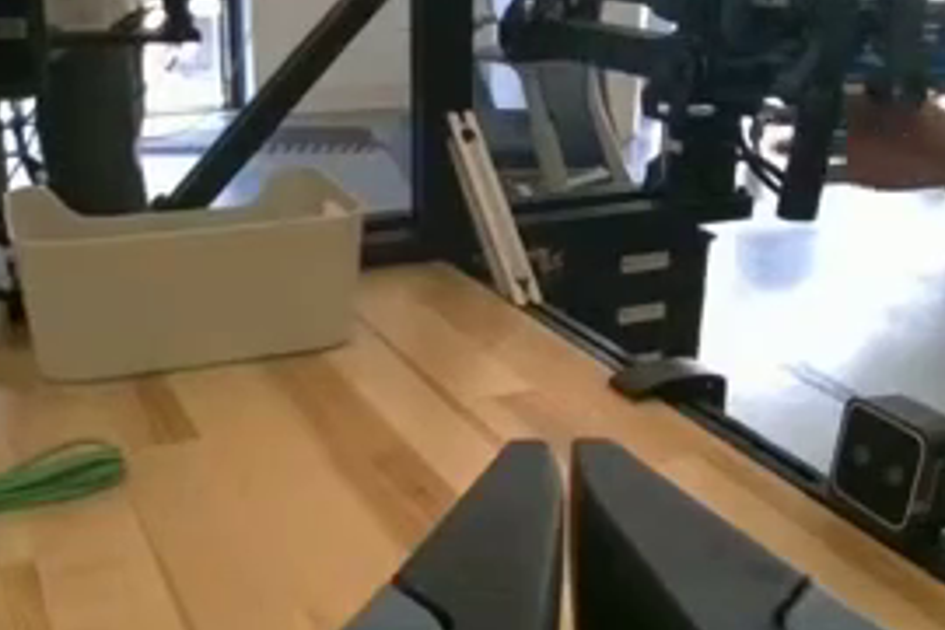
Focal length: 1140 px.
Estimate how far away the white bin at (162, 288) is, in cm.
61.4
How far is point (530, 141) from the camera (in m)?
2.525
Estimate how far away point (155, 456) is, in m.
0.542
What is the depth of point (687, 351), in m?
0.946
